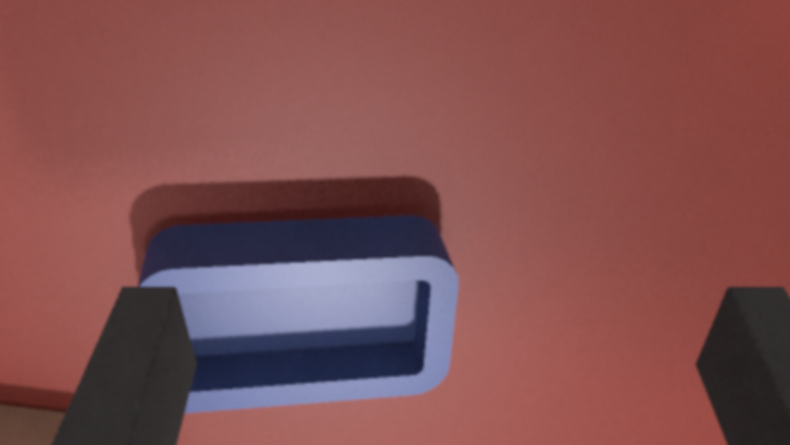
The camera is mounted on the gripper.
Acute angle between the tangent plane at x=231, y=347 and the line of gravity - 89 degrees
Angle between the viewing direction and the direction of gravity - 33 degrees
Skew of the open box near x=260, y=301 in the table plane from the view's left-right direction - 3 degrees
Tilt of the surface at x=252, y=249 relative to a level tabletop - 90 degrees
